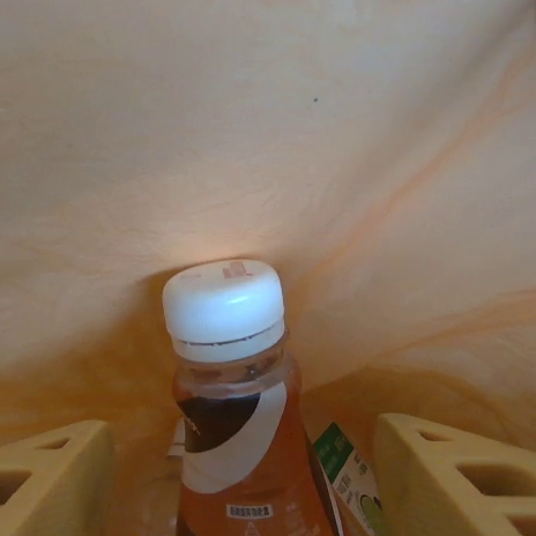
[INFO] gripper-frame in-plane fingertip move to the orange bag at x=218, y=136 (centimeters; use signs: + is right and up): -0.4, +5.8
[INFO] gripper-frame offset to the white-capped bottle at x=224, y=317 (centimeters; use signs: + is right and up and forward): -0.4, +2.0, +1.4
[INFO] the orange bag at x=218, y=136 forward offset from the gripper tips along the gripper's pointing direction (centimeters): 1.8
